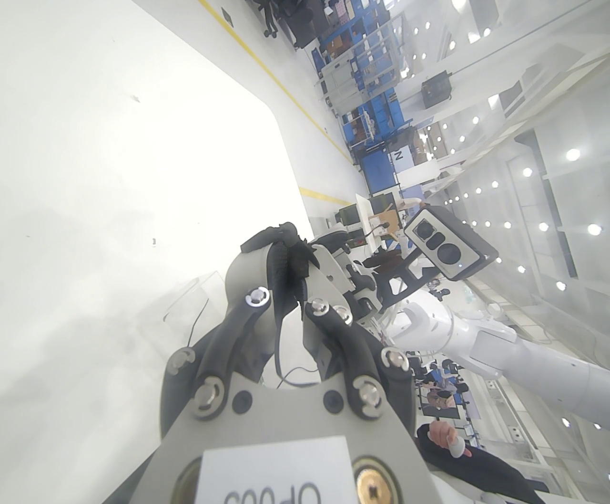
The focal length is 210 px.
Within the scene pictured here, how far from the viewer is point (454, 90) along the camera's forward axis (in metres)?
4.400

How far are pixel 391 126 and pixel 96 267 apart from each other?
6.085 m

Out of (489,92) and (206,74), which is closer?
(206,74)

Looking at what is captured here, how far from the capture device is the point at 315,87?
4.207 meters

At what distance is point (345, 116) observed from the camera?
5229mm

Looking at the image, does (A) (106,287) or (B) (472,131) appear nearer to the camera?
(A) (106,287)

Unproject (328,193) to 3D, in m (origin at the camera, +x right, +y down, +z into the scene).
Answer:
(0.549, -0.905, 3.343)

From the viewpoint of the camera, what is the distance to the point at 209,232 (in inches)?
13.75

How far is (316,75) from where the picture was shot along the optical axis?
4.500 metres

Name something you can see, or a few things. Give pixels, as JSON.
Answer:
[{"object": "zip tie", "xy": [278, 340]}]

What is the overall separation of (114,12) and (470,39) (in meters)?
6.910

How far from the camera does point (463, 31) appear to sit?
14.347 feet

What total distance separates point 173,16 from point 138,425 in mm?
2094

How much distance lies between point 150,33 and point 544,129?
692.2 centimetres

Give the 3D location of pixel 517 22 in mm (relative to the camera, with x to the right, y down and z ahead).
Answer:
(4091, -4154, 3872)

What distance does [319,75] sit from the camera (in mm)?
4481

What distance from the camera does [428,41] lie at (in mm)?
4621

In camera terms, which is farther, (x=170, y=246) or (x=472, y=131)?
(x=472, y=131)
